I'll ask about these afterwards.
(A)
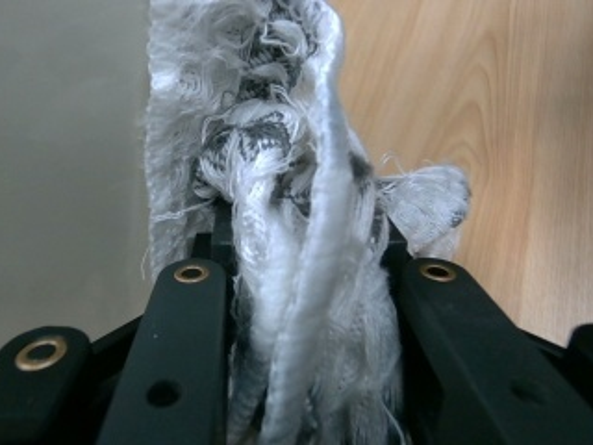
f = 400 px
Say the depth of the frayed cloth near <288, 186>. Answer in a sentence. It's roughly 8.3cm from the lens.
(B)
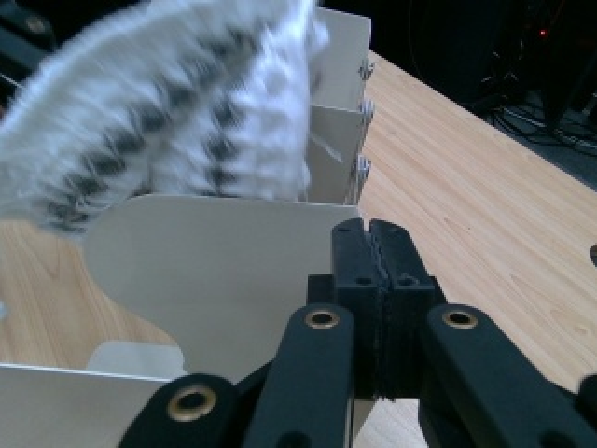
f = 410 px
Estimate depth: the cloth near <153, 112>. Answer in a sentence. The camera is 12.5cm from the cloth near <153, 112>.
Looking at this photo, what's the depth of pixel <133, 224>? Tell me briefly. Looks like 12.0cm.
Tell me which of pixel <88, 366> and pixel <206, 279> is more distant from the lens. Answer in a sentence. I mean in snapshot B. It's pixel <88, 366>.
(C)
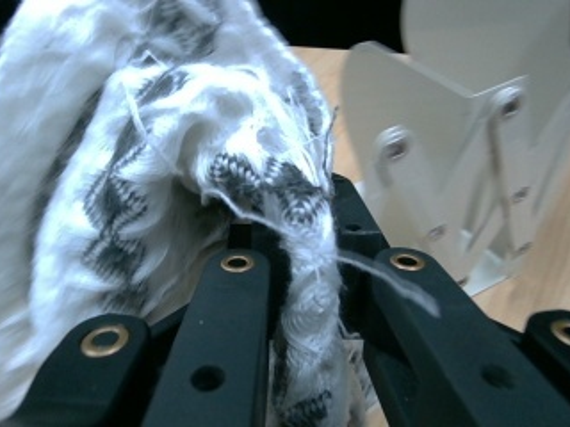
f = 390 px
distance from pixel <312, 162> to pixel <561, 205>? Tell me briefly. ~29.2cm
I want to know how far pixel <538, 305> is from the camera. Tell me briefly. 23.9cm or so.
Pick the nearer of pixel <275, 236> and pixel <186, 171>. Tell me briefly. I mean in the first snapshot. Pixel <275, 236>, I think.
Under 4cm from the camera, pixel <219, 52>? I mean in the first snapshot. no
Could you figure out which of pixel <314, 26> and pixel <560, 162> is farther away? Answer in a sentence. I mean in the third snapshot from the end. Pixel <560, 162> is deeper.
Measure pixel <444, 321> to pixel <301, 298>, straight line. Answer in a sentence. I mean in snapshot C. It comes to 2.7cm.
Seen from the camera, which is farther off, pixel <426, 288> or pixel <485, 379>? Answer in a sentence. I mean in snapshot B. Pixel <426, 288> is more distant.
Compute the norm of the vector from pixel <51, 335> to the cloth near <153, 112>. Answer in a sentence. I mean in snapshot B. My estimate is 20.3cm.
